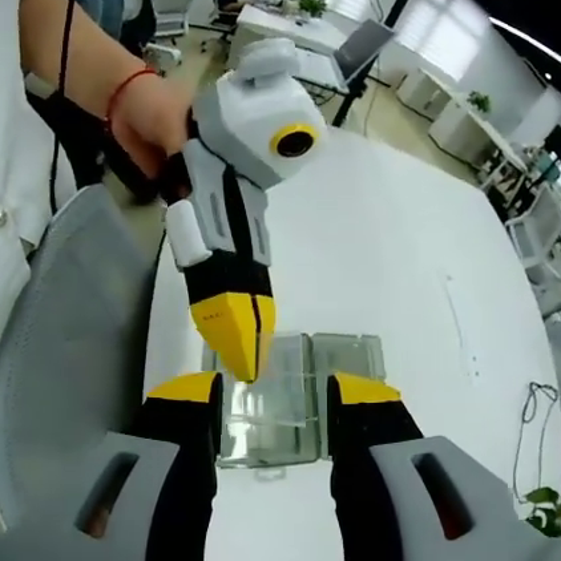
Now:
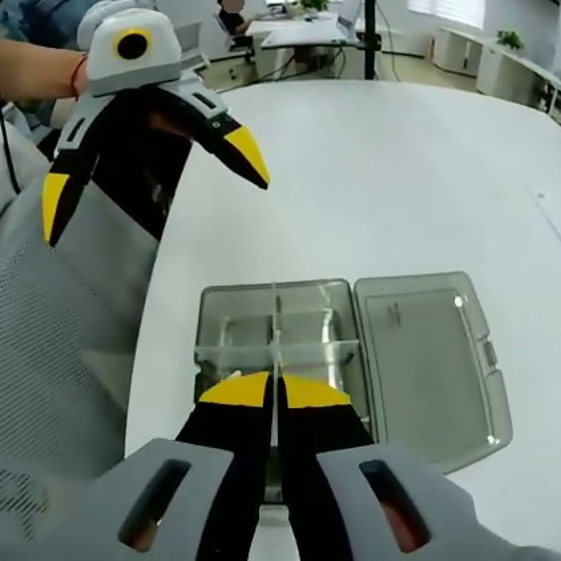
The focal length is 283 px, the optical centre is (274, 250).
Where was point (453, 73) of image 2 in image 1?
[412, 111]
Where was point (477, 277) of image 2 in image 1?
[386, 340]
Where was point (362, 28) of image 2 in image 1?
[354, 77]
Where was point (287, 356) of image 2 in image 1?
[264, 377]
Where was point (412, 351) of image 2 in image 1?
hidden
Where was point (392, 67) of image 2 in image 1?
hidden
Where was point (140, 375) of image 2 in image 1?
[151, 382]
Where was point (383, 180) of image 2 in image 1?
[336, 247]
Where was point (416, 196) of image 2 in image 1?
[357, 266]
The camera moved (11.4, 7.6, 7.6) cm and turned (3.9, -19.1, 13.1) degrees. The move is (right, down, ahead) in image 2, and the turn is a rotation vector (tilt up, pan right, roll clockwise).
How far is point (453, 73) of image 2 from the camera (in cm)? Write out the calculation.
Same point in image 1: (412, 111)
Lens distortion: too large to triangulate
Depth by eye ≈ 297.7 cm
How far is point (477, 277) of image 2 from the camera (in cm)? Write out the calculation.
Same point in image 1: (386, 340)
Lens distortion: too large to triangulate
Depth by eye ≈ 24.1 cm
